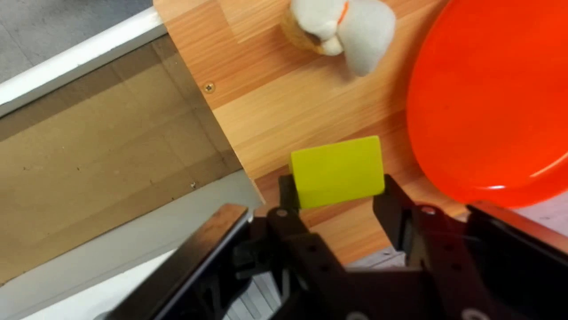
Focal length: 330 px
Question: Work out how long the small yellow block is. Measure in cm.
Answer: 4.3 cm

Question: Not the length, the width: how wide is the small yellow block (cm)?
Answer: 2.7 cm

